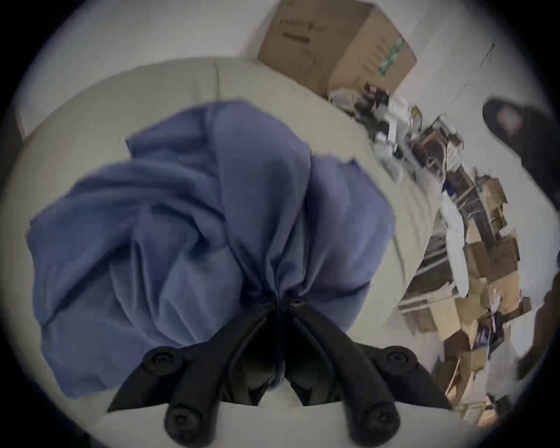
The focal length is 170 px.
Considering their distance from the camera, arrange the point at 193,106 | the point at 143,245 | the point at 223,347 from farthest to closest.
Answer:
the point at 193,106
the point at 143,245
the point at 223,347

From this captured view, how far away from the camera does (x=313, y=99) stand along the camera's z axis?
1.410 feet

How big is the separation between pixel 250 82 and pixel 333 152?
33.9 centimetres

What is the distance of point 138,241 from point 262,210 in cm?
11.1

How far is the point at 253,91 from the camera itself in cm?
32.5

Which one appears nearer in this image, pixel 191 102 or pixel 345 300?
pixel 345 300

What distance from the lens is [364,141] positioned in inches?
15.46

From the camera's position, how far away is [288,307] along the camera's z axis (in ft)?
0.28

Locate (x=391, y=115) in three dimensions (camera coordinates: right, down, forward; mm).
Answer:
(378, -370, 400)

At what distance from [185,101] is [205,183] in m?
0.26

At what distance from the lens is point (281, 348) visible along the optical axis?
8.6 centimetres

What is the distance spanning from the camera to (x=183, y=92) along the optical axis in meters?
0.25

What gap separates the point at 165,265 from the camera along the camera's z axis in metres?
0.11

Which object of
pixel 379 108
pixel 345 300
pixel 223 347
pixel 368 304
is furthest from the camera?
pixel 379 108

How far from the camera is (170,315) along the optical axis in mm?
94

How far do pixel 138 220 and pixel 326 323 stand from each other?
167 mm

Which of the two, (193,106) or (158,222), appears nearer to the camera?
(158,222)

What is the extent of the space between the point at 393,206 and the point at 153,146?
15.45 inches

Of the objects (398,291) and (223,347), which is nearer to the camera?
(223,347)

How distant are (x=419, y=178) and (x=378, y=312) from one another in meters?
0.49

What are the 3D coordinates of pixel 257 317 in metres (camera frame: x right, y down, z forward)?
(-0.012, 0.048, 0.078)

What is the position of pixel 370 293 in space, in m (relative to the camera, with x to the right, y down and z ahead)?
(0.108, 0.082, 0.169)

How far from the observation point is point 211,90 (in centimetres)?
27.6
